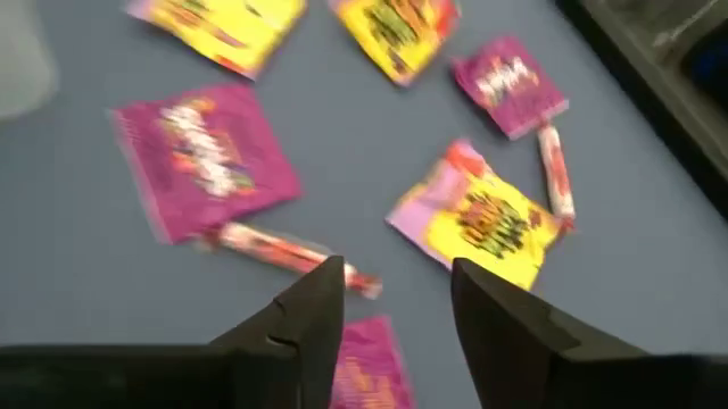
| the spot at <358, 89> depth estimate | 24 centimeters |
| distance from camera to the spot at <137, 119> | 19 centimeters |
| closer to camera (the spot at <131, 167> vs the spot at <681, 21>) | the spot at <131, 167> |
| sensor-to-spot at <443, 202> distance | 21 centimeters |
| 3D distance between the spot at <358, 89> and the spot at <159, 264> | 15 centimeters |
